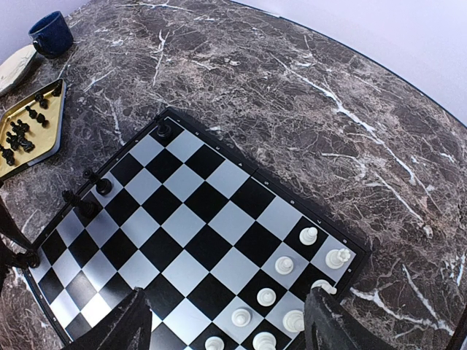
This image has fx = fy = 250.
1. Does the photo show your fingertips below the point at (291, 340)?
No.
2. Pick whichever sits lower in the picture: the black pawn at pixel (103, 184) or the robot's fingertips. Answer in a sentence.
The robot's fingertips are lower in the picture.
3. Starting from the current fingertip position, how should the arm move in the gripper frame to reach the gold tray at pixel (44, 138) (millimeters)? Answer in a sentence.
294 millimeters left, 1 millimeter up and 257 millimeters forward to get there.
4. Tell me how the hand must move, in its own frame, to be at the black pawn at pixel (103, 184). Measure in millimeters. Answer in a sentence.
In the tool frame, the offset from the fingertips to the black pawn at pixel (103, 184) is 136 millimeters left, 29 millimeters down and 159 millimeters forward.
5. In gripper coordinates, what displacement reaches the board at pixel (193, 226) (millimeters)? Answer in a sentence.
Using the gripper's own axes, the move from the fingertips to the board at pixel (193, 226) is 32 millimeters left, 55 millimeters down and 124 millimeters forward.
